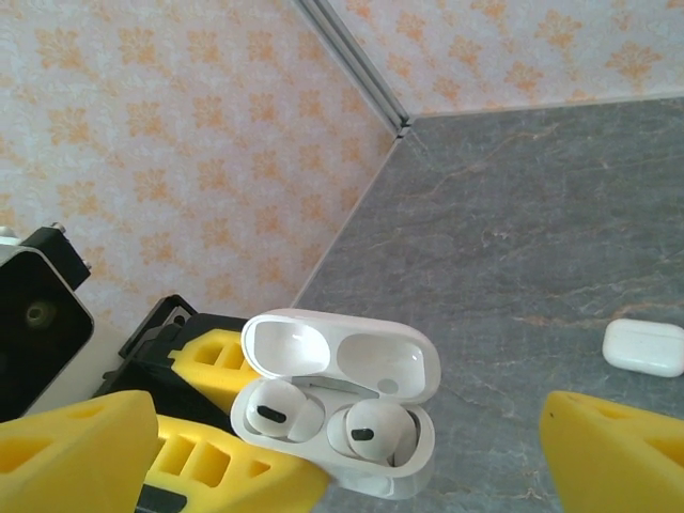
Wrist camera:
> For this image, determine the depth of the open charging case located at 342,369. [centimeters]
11.8 centimeters
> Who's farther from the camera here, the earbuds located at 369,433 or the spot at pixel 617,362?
The spot at pixel 617,362
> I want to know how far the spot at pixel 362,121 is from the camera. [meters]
0.830 meters
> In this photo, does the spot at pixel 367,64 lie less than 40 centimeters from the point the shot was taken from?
No
